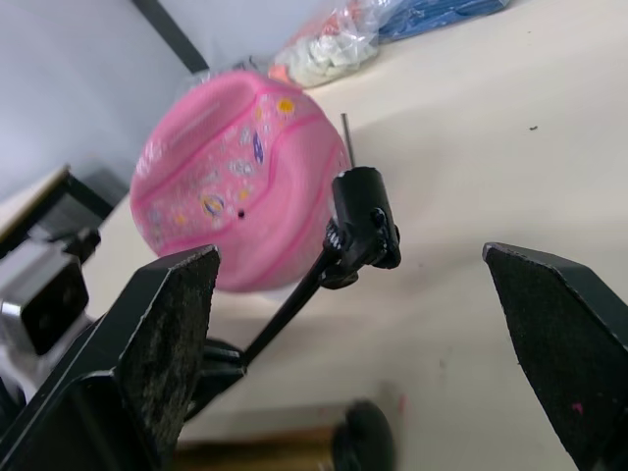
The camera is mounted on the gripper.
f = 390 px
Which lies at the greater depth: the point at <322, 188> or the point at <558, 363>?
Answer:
the point at <322, 188>
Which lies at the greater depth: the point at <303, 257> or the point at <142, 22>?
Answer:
the point at <142, 22>
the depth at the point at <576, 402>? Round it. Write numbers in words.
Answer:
three inches
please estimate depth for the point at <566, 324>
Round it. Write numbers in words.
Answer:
three inches
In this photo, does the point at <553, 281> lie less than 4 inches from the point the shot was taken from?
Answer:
yes
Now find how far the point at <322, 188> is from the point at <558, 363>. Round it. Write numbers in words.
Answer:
eight inches
